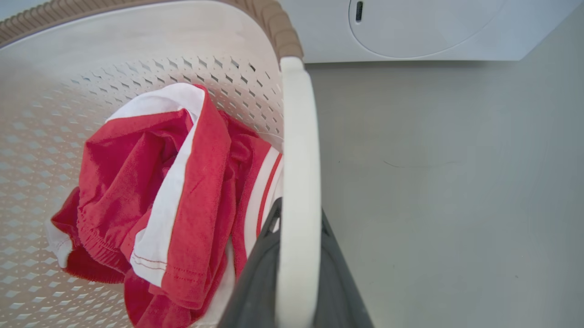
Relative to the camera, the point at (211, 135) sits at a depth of 14.6cm.
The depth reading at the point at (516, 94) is 19.7cm.
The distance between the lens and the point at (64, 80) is 16.6cm.
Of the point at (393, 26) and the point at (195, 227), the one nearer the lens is the point at (195, 227).
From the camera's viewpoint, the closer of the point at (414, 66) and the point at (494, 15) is the point at (494, 15).
